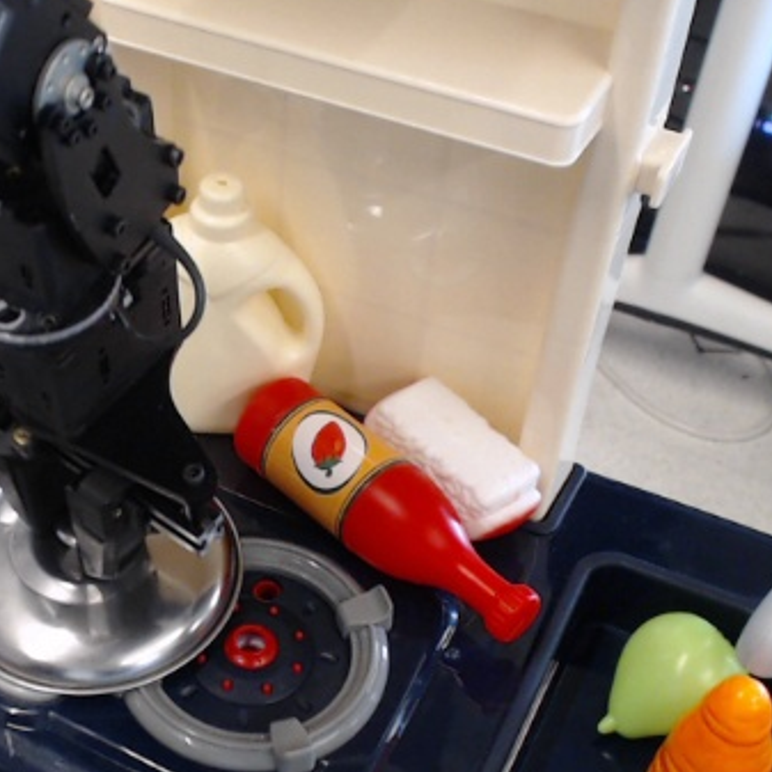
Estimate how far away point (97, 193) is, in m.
0.291
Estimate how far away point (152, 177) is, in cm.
31.2
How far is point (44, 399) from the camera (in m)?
0.348
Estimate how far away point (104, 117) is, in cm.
28.0
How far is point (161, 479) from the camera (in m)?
0.349
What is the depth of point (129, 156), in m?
0.297
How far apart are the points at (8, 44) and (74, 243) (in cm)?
6.6
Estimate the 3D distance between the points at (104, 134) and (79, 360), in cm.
7.0
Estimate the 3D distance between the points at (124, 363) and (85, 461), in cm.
3.3
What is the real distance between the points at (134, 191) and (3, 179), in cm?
2.9
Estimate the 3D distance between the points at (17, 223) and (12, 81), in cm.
4.7
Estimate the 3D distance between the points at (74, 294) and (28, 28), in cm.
7.9
